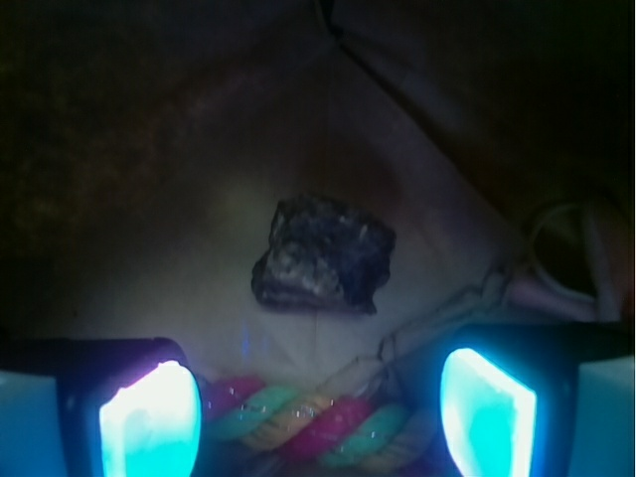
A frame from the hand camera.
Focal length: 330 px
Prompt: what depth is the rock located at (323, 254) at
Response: 8.0 cm.

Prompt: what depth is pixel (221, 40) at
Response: 9.1 cm.

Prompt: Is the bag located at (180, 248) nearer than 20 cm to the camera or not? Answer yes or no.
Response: Yes.

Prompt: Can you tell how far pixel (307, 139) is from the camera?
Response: 11.3 cm.

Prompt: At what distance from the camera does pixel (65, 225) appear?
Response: 10.2 cm.

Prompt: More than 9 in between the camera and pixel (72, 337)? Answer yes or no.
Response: No.

